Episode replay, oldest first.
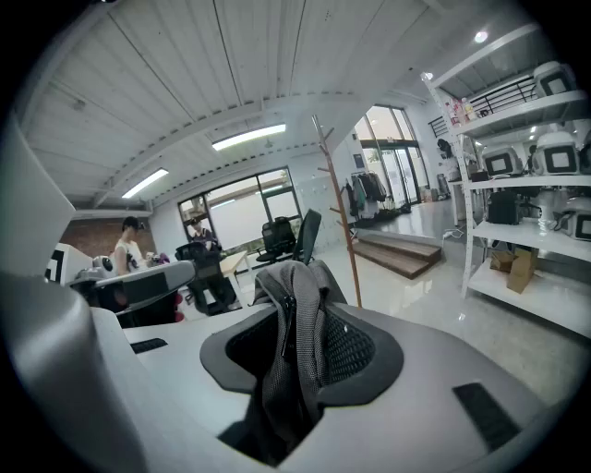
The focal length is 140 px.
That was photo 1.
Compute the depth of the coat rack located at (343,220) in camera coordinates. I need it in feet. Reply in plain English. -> I'd estimate 3.0 feet.
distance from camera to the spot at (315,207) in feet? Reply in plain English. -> 11.3 feet.
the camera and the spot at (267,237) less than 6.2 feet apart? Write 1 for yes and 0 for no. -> 0
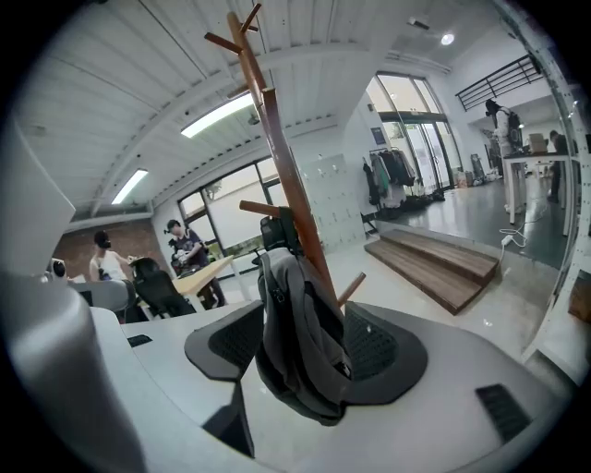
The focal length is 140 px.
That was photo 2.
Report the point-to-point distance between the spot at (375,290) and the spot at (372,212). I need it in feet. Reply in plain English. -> About 7.4 feet.
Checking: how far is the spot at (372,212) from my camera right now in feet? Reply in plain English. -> The camera is 10.1 feet from the spot at (372,212).
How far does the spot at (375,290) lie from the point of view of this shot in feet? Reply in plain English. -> Around 4.5 feet.
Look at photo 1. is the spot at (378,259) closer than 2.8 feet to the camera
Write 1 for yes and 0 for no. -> 0
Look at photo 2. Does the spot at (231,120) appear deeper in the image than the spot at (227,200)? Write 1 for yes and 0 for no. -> 0
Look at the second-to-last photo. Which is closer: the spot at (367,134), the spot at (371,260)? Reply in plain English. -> The spot at (371,260).
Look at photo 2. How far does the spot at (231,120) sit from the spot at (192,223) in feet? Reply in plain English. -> Approximately 10.1 feet.
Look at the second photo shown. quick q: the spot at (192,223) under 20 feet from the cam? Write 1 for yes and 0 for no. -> 1
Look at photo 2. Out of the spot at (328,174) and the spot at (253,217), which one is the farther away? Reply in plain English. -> That's the spot at (253,217).
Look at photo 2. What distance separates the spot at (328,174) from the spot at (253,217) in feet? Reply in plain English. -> Close to 7.0 feet.
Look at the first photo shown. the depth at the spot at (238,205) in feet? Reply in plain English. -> Maybe 12.7 feet.
